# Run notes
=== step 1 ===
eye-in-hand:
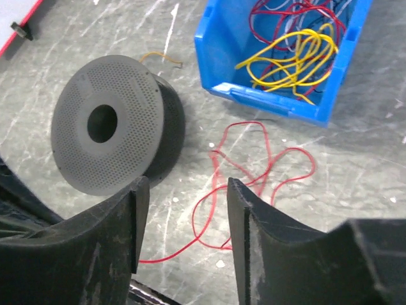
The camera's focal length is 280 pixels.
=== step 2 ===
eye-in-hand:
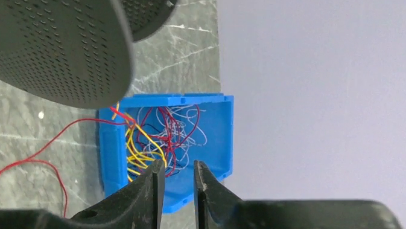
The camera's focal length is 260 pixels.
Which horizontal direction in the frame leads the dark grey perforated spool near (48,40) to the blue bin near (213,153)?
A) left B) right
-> B)
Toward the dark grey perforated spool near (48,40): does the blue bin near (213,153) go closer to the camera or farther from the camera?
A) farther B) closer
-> B)
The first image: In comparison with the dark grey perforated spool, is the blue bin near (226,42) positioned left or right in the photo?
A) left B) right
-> B)
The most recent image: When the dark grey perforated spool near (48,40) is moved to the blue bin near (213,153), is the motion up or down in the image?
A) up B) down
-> B)
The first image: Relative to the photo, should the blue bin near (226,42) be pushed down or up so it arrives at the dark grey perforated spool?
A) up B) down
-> B)
